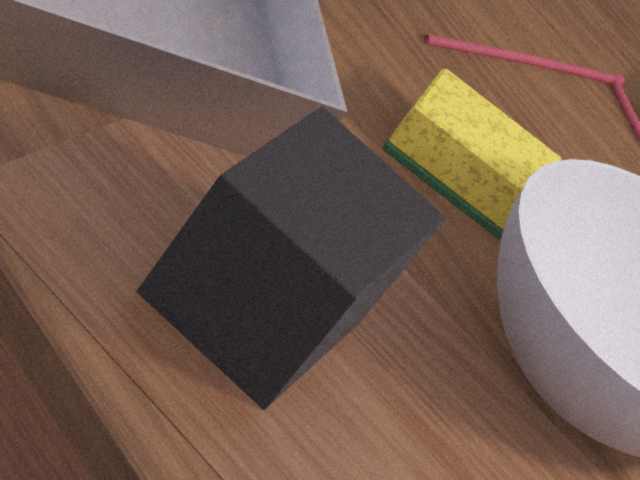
Give the depth of the surface at (242,229) relative to the camera. Roughly is fine. Tell me briefly.
Answer:
The depth is 88 centimetres.
What's the 3D distance the box at (289,254) to the surface at (366,70)? Roughly is fine. Tell me briefly.
Answer:
Around 32 centimetres, point to point.
How far does the camera sit from the sponge at (468,151)? Roughly is fine. Tell me briefly.
Answer:
I'd say 111 centimetres.
What distance separates the surface at (366,70) from the camera? Roughly is fine. Tell me briefly.
Answer:
118 centimetres.
